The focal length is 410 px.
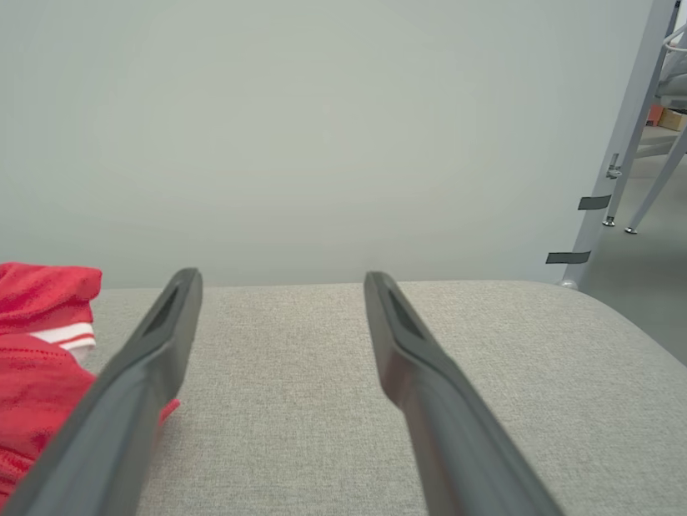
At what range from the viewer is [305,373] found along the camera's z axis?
0.328m

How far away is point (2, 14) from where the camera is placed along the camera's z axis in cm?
44.0

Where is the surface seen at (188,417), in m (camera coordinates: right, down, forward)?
(-0.109, 0.114, 0.278)

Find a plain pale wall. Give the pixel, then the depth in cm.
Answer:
[236,95], 53.2 cm

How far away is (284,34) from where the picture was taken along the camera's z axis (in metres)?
0.504

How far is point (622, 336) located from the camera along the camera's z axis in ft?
1.406

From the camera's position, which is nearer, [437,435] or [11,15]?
[437,435]

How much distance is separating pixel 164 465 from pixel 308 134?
1.478 feet

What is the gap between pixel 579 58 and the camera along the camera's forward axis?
56.9 cm

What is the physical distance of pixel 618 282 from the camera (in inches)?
57.33

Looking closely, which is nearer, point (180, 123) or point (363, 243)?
point (180, 123)

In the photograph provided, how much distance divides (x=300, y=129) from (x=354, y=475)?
44.3cm

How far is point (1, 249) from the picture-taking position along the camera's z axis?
602mm

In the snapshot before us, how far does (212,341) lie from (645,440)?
1.068ft

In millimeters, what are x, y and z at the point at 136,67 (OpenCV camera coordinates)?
(-274, -255, 496)

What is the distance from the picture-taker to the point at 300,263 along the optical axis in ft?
2.189

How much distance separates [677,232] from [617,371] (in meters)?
1.773

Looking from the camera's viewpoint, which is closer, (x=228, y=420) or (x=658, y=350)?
(x=228, y=420)
